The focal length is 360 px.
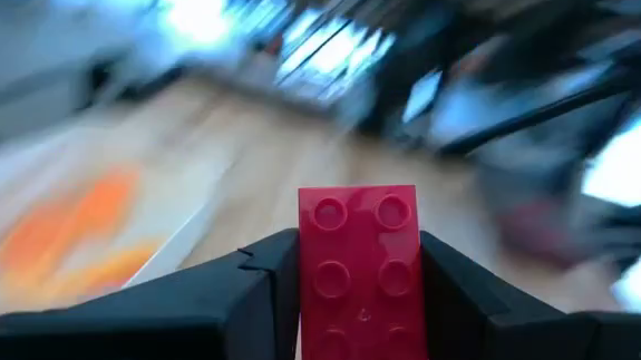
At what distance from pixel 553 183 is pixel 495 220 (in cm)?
16.0

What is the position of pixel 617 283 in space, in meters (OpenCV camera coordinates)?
(0.402, 0.141, 0.480)

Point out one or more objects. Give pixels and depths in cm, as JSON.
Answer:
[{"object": "red block", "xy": [359, 275], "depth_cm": 8.9}]

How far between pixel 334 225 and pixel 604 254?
2.025 feet

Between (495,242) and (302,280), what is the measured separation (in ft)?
1.56

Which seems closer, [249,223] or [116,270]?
[116,270]

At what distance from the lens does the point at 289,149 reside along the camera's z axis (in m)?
0.53

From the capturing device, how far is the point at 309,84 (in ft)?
2.30

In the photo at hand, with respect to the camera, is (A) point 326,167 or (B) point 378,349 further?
(A) point 326,167

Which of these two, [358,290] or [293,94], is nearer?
[358,290]

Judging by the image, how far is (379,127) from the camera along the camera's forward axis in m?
0.64

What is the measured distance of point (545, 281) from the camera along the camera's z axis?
0.44 m

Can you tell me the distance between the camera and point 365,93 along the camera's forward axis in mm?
672

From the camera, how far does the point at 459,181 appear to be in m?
0.59

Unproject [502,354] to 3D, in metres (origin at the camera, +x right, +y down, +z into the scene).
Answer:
(0.026, 0.025, 0.050)

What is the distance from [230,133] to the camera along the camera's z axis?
20.49 inches

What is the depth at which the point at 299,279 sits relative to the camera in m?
0.07

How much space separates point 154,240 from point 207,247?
48mm
